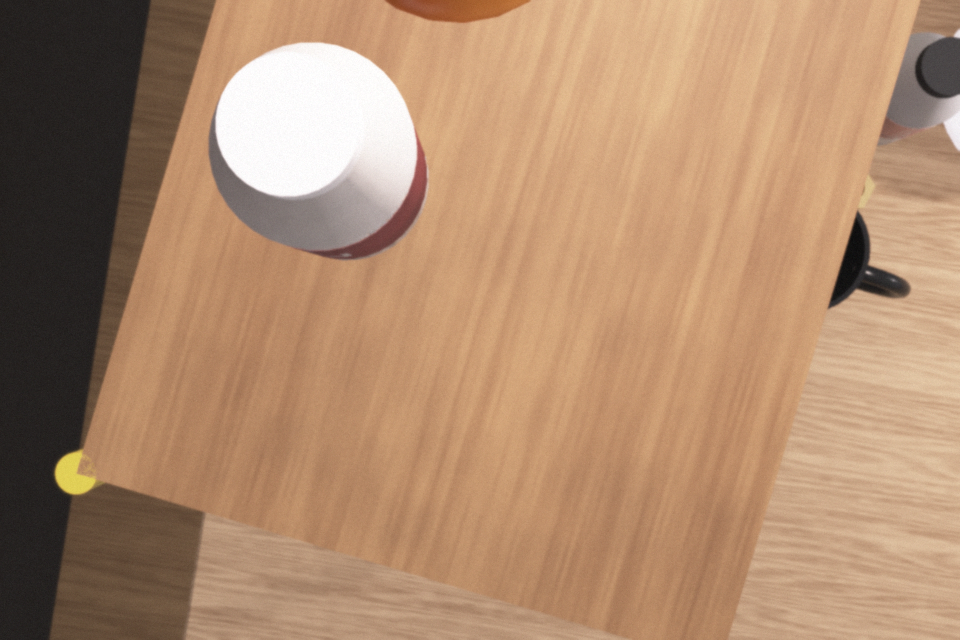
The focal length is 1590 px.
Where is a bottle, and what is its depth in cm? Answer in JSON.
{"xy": [319, 152], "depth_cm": 33.4}
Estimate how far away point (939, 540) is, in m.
0.970
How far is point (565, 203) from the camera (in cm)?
48.2
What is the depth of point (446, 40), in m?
0.482
